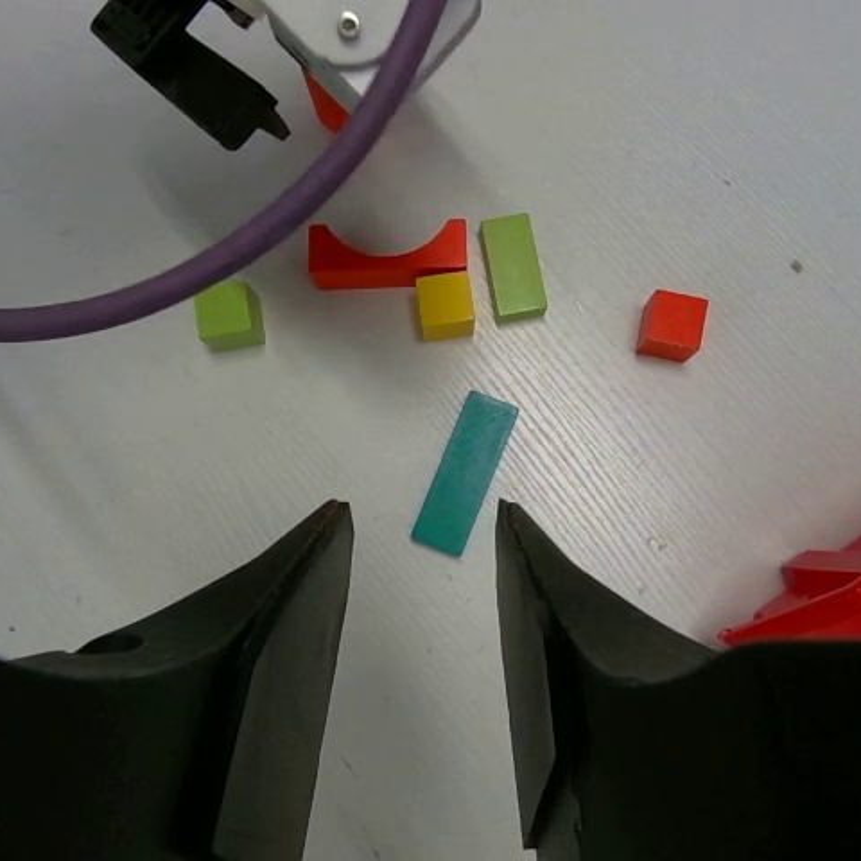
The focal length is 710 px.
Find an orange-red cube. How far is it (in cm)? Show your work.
Location: (671, 323)
Edge pixels: (665, 359), (679, 293)
Size in the image = sqrt((679 - 665)^2 + (359 - 293)^2) = 67 px
Physical size: about 3.2 cm
Distance from the camera = focal length * physical size / size in the image = 710 * 3.2 / 67 = 33.9 cm
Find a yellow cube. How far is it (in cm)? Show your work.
Location: (447, 302)
Edge pixels: (442, 275), (450, 339)
Size in the image = sqrt((450 - 442)^2 + (339 - 275)^2) = 64 px
Physical size: about 3.1 cm
Distance from the camera = focal length * physical size / size in the image = 710 * 3.1 / 64 = 34.4 cm
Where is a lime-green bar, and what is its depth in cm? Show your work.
Location: (510, 268)
Edge pixels: (503, 218), (523, 318)
Size in the image = sqrt((523 - 503)^2 + (318 - 218)^2) = 102 px
Physical size: about 5.2 cm
Distance from the camera = focal length * physical size / size in the image = 710 * 5.2 / 102 = 36.2 cm
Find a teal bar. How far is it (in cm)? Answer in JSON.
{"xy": [465, 470], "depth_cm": 33.2}
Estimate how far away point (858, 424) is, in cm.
34.0
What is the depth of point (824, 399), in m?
0.342
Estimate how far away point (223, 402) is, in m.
0.348
